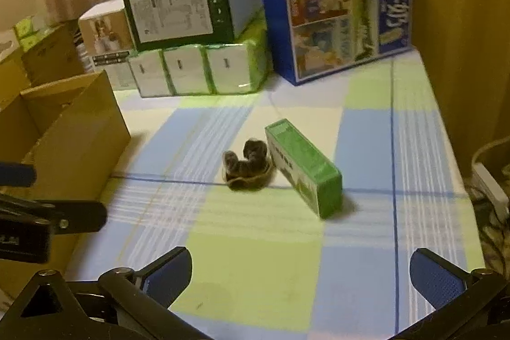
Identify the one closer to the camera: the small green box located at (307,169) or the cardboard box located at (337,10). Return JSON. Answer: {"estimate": "small green box"}
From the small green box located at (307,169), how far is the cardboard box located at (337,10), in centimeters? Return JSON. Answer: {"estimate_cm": 33.7}
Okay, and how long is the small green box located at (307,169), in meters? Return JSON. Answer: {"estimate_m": 0.128}
